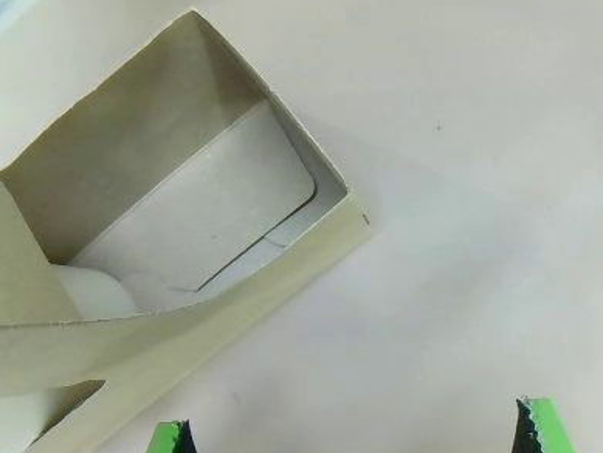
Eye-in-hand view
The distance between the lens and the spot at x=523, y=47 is 0.244 m.
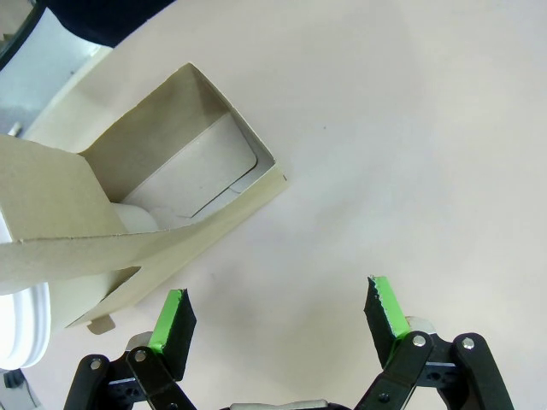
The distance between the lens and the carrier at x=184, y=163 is 0.261 m.
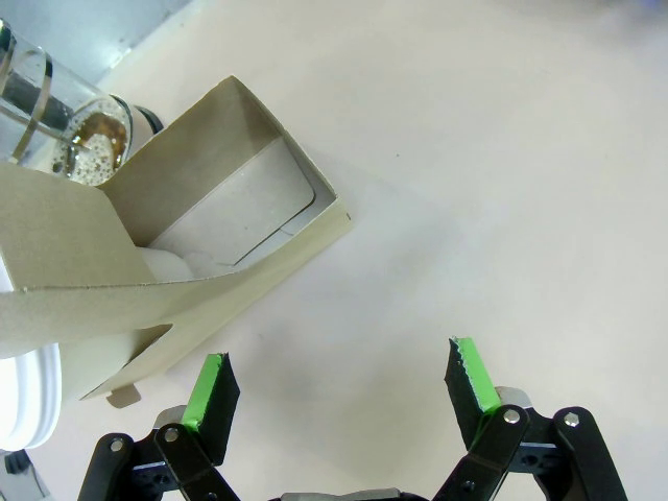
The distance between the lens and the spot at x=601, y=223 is 0.221 m.
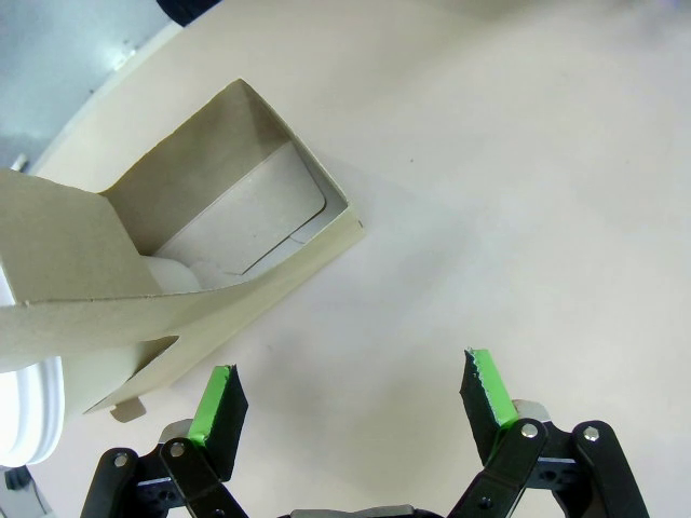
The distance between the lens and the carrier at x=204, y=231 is 0.263 m.
